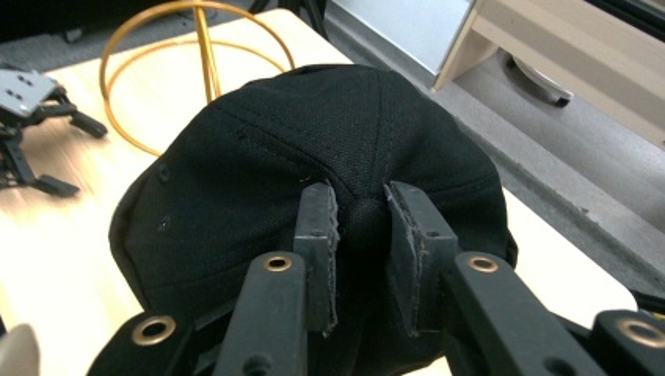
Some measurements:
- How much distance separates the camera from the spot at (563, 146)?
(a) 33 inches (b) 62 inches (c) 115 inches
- (b) 62 inches
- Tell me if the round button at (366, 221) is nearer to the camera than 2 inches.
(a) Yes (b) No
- (b) No
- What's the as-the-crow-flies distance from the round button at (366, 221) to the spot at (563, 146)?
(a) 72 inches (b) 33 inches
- (a) 72 inches
